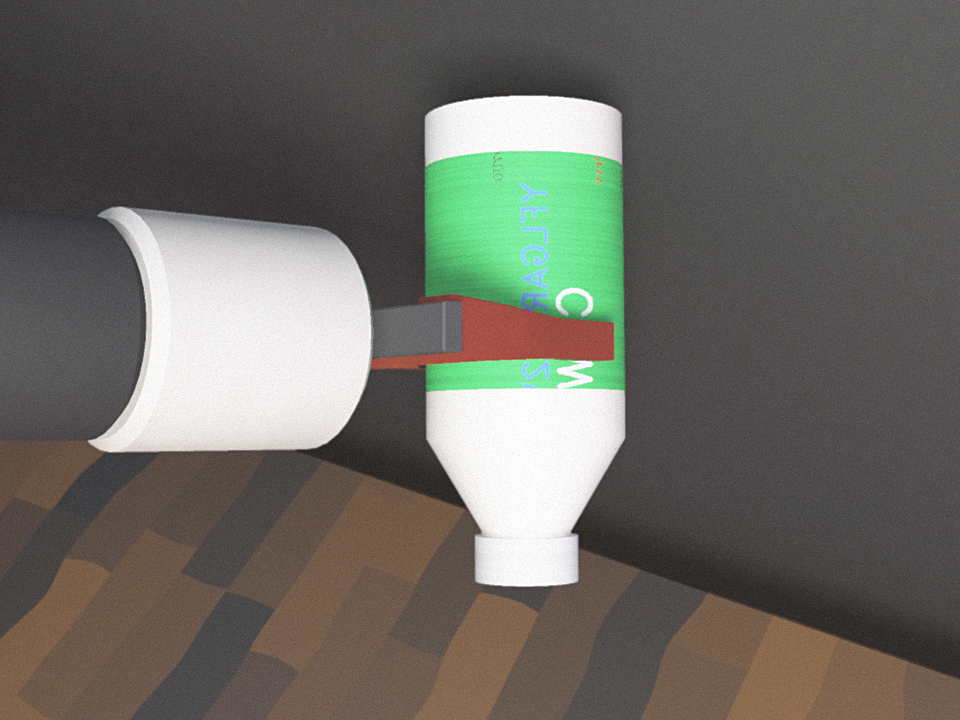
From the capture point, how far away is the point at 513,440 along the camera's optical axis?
1.298ft

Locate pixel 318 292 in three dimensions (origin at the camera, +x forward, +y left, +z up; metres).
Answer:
(0.346, 0.038, 0.016)

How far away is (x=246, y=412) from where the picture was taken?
33.9 cm

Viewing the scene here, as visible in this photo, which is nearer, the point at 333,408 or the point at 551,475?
the point at 333,408

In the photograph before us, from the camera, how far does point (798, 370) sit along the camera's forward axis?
526mm

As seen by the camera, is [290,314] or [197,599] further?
[197,599]

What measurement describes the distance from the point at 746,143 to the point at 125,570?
1.186 ft

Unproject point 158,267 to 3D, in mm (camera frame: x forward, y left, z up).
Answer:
(321, 71, 20)

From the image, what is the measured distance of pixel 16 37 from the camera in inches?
24.90

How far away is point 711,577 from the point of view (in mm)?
683

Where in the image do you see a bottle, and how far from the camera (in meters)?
(544,254), 0.398 meters

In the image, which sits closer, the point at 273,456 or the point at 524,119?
the point at 524,119

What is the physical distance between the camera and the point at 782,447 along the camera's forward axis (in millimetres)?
569

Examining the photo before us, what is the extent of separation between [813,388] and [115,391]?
0.293 metres

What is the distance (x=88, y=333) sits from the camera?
30.9 centimetres

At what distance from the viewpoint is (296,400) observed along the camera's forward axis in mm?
345

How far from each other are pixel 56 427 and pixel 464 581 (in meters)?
0.314

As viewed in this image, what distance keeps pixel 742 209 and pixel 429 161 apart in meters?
0.116
